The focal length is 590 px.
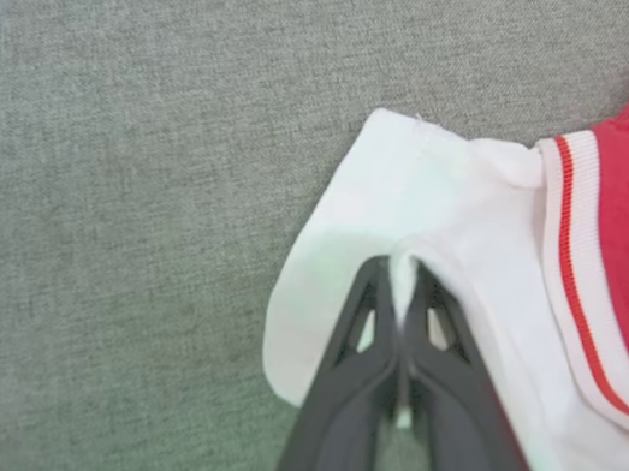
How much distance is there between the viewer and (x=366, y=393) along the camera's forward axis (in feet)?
0.238

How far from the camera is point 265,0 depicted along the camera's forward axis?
168 millimetres

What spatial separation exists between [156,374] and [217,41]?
88 millimetres

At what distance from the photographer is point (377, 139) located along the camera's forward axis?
0.146 m

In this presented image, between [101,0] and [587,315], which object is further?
[101,0]

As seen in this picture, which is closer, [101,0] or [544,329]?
[544,329]

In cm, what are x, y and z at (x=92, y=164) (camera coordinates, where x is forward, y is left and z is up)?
(15.5, 5.5, 1.8)

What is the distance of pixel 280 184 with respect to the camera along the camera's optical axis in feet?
0.496

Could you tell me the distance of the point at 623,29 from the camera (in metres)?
0.160

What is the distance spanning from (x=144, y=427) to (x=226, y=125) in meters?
0.074

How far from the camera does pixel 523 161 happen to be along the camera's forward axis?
0.139m

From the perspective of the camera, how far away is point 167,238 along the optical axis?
14.9 centimetres

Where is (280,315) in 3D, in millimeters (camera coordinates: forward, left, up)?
(138, 7, -18)

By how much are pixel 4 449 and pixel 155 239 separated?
5.4 centimetres

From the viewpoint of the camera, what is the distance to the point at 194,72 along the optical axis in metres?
0.161

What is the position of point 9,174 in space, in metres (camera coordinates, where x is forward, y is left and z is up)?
(0.155, 0.074, 0.015)

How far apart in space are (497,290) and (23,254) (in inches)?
4.36

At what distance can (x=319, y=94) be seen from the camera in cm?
15.8

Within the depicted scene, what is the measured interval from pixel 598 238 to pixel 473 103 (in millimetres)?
49

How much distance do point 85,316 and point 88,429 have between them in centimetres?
2.4
